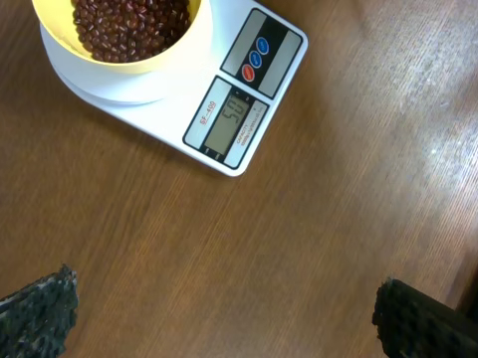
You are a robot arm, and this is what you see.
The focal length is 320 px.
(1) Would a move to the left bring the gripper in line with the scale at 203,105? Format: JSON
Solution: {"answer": true}
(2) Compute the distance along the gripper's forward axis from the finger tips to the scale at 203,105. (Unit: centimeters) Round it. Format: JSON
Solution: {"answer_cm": 21}
